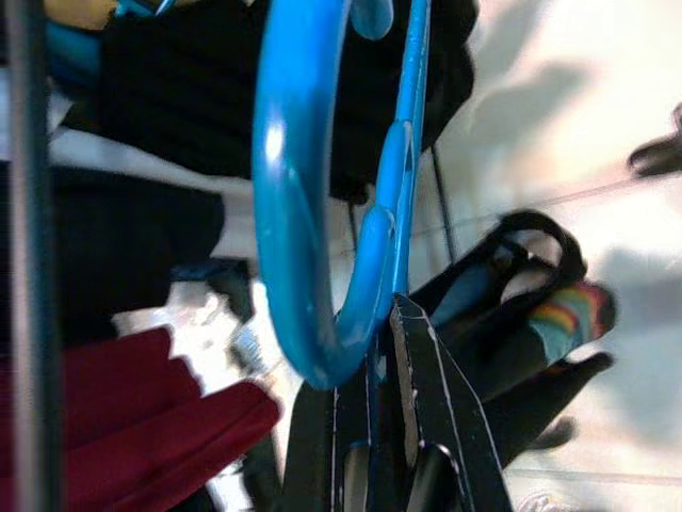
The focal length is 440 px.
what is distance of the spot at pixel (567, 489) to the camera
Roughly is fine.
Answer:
77 centimetres
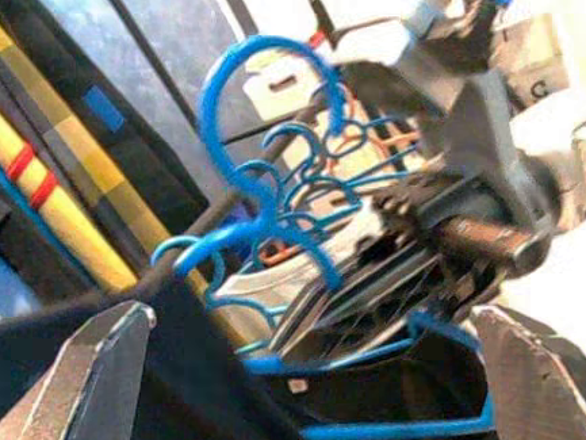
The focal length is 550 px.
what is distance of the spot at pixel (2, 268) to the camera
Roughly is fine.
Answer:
41 centimetres
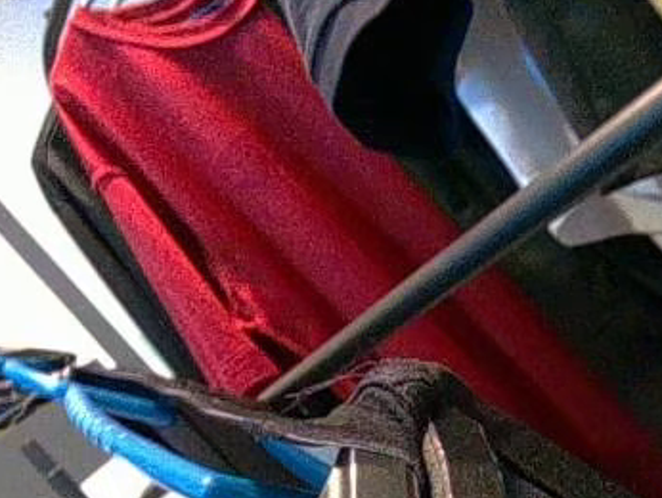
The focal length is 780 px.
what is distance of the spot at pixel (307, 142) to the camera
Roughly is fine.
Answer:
65 centimetres
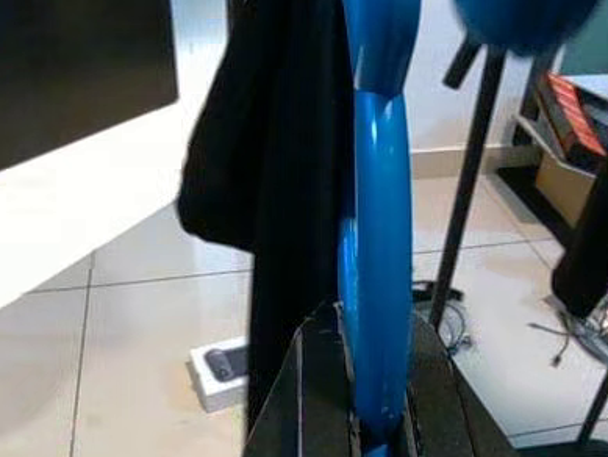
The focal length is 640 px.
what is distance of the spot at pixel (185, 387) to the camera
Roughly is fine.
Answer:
126 centimetres
